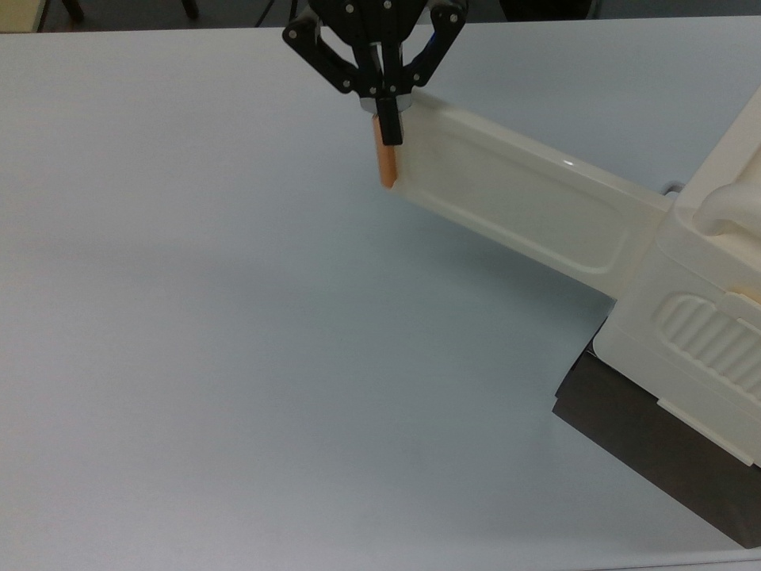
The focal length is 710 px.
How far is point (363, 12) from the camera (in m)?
0.473
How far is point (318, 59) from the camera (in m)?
0.490
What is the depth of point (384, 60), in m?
0.486
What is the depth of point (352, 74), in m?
0.503
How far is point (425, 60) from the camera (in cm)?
49.0
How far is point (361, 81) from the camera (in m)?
0.499
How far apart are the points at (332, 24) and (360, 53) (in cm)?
2.6
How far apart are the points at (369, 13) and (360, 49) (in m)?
0.024
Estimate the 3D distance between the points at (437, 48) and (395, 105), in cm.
5.3
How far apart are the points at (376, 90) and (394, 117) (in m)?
0.024
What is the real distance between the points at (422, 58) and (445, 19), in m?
0.030
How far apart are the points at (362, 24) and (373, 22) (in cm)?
0.8
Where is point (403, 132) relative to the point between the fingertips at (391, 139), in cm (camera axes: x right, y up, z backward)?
1.0, 0.4, 1.1
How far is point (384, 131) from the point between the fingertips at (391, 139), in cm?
1.6
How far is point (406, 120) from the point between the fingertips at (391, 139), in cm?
2.3
